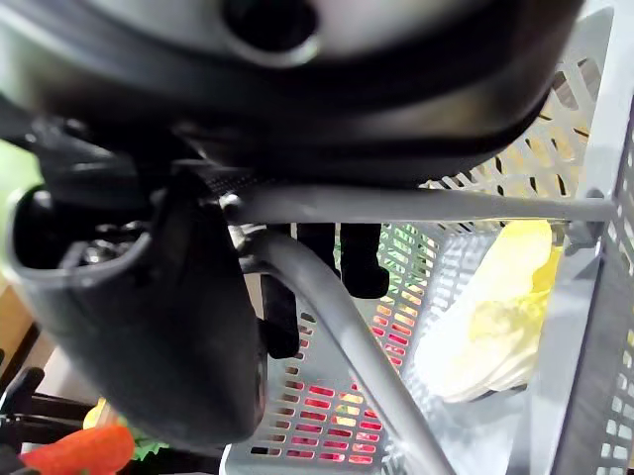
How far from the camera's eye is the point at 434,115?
0.180ft

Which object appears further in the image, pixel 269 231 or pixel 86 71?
pixel 269 231

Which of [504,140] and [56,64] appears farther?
[504,140]

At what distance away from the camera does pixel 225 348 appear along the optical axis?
6.8 centimetres

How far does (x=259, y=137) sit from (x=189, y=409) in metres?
0.059

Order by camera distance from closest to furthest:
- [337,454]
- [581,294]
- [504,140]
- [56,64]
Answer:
1. [56,64]
2. [504,140]
3. [581,294]
4. [337,454]

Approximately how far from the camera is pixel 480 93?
0.054 m

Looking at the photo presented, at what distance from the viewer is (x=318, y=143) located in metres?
0.056

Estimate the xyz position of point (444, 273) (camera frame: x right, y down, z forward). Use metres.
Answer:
(0.147, 0.038, 0.363)

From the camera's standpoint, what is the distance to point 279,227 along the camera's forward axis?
0.085 meters

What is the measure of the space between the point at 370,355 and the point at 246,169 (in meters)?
0.055

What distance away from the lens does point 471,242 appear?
34.4cm

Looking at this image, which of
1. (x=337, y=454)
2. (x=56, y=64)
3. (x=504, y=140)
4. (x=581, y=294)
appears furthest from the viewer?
(x=337, y=454)

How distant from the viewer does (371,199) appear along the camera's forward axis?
73 millimetres

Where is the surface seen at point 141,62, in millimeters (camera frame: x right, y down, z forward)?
(-26, -26, 43)

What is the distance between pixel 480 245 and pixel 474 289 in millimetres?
82

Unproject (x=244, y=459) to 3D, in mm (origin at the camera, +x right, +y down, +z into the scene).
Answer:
(-67, 185, 256)

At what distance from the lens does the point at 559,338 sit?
125mm

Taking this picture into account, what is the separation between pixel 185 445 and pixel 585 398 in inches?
5.73

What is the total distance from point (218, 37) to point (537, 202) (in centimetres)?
11.3

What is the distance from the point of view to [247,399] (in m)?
0.078

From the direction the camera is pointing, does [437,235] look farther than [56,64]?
Yes

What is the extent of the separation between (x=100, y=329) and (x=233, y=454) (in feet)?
0.874
